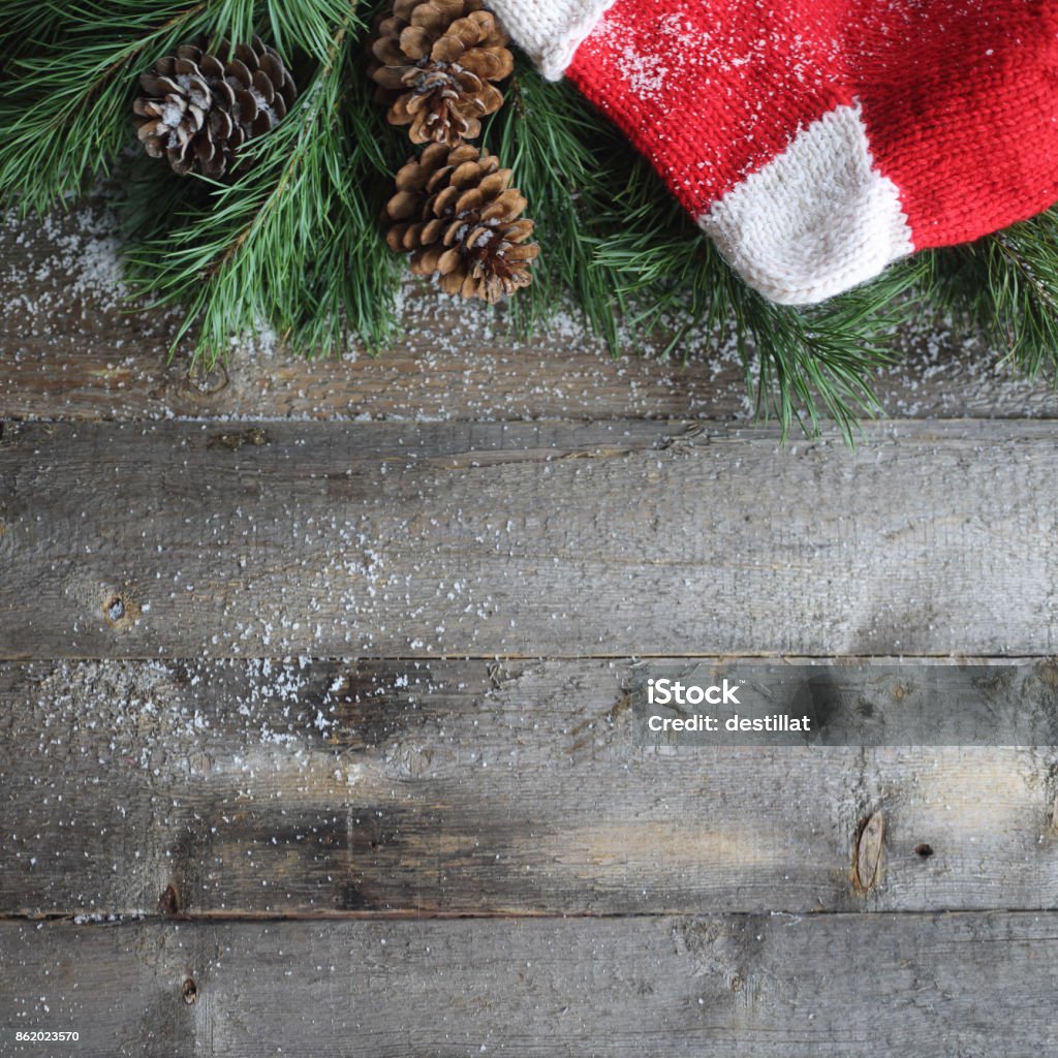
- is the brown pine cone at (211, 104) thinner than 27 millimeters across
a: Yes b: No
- b
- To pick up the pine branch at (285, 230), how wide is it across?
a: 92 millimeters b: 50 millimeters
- a
